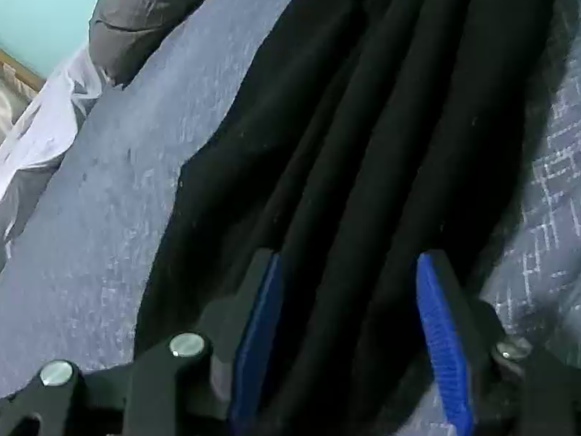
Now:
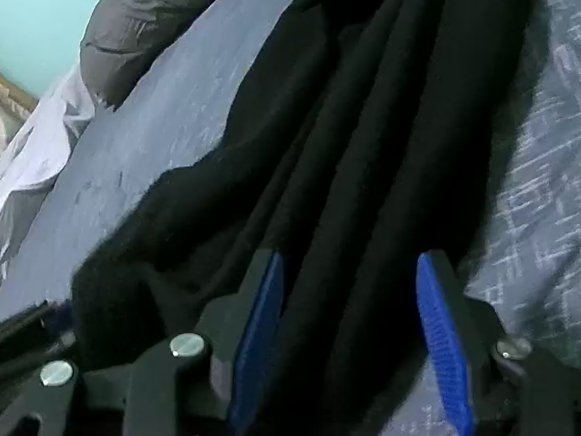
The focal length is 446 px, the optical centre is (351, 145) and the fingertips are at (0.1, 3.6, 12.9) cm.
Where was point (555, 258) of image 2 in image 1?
out of view
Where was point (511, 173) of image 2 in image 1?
[546, 141]
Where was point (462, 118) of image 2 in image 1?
[495, 85]
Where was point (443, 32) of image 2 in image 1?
out of view
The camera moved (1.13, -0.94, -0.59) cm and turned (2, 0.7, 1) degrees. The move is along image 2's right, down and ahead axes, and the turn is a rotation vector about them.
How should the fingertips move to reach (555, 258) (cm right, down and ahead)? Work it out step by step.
In image 1: out of view, so can't triangulate
Depth ~ 14.9 cm
Right of the camera ~ 7.6 cm
Down from the camera ~ 4.2 cm
From the fingertips = (right, down, depth) - fingertips = (7.6, 4.2, 14.9) - (0.1, 3.6, 12.9) = (7.5, 0.6, 2.0) cm
Between the fingers? no
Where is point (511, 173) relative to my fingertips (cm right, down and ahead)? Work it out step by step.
In image 1: (546, 141)
Lens distortion: too large to triangulate
Depth ~ 18.4 cm
Right of the camera ~ 7.0 cm
Down from the camera ~ 1.2 cm
From the fingertips = (right, down, depth) - fingertips = (7.0, 1.2, 18.4) - (0.1, 3.6, 12.9) = (6.9, -2.4, 5.5) cm
Between the fingers? no
